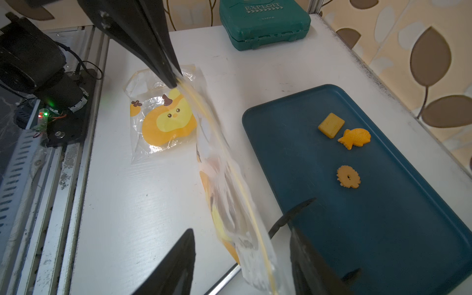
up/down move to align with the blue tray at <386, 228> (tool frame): down by 147 millimetres
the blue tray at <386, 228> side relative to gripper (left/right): right
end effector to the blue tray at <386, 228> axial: 124 millimetres
